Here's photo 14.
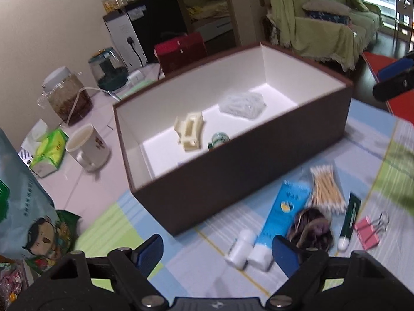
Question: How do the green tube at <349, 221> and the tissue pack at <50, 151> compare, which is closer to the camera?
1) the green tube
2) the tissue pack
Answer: 1

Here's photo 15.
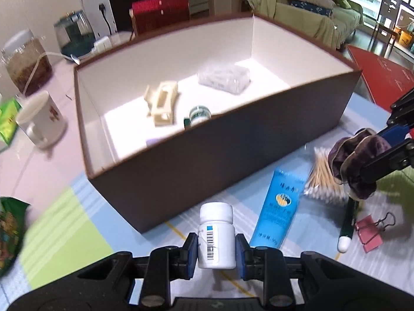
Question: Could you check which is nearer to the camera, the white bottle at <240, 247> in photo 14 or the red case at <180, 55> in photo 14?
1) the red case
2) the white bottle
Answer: 2

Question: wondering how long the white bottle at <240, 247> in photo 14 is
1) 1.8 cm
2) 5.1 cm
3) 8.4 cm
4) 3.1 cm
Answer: 2

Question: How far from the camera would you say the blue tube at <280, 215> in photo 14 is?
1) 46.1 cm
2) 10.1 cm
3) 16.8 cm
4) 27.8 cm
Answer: 4

